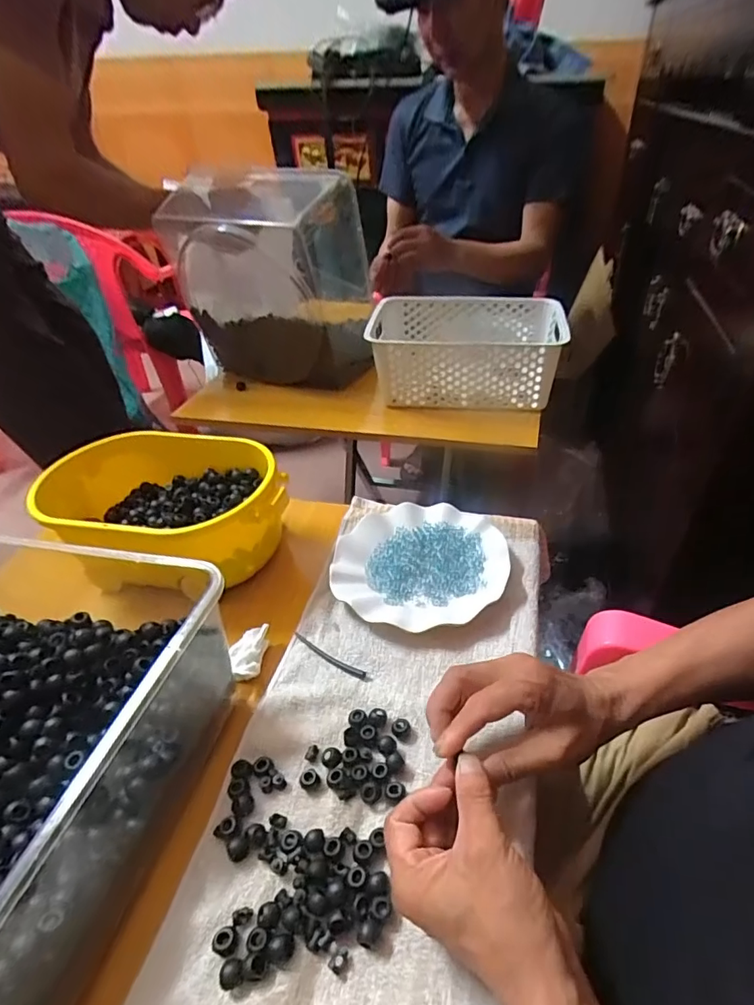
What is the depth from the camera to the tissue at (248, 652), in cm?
45.7
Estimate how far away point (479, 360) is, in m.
0.786
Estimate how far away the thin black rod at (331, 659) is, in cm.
46.8
